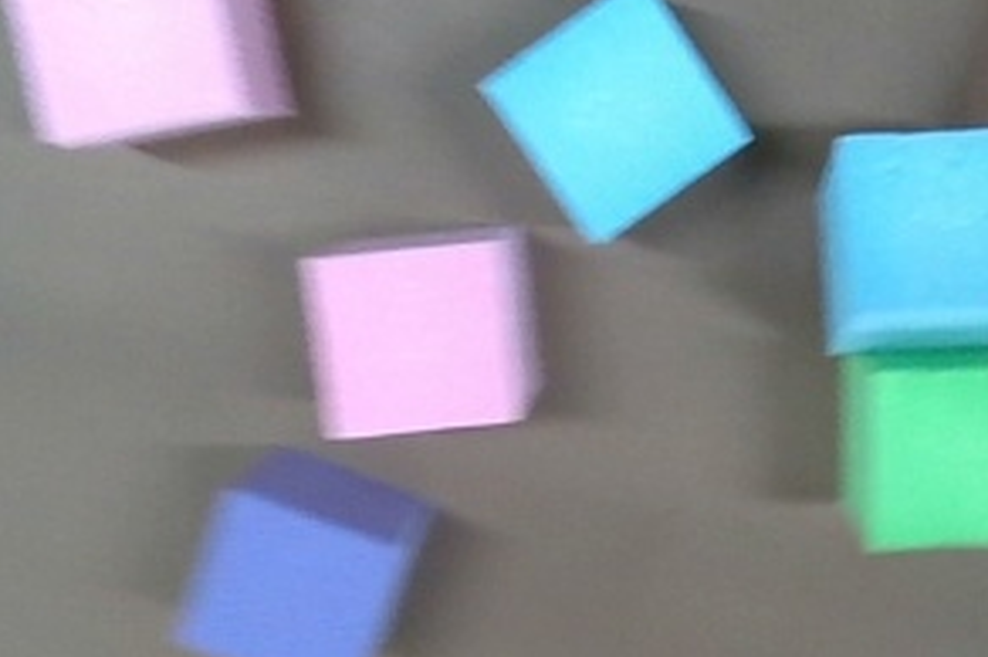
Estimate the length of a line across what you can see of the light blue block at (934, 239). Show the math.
Real size ≈ 6.9 cm
Opposite edges: (929, 133), (940, 346)
Apparent size = √((940 - 929)² + (346 - 133)²) = 213 px
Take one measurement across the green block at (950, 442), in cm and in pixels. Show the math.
Real size ≈ 6.5 cm
Opposite edges: (950, 350), (950, 546)
Apparent size = 546 - 350 = 196 px
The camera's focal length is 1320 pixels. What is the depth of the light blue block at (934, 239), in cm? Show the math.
Depth = focal length · real size / apparent size = 1320 · 6.9 / 213 = 42.8 cm
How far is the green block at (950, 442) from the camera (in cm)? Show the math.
Depth = focal length · real size / apparent size = 1320 · 6.5 / 196 = 43.8 cm
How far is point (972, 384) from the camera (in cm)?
42.7
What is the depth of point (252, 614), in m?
0.446
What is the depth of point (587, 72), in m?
0.407
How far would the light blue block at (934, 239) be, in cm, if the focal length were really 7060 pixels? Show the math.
Depth = focal length · real size / apparent size = 7060 · 6.9 / 213 = 228.7 cm
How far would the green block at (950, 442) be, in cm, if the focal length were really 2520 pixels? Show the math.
Depth = focal length · real size / apparent size = 2520 · 6.5 / 196 = 83.6 cm
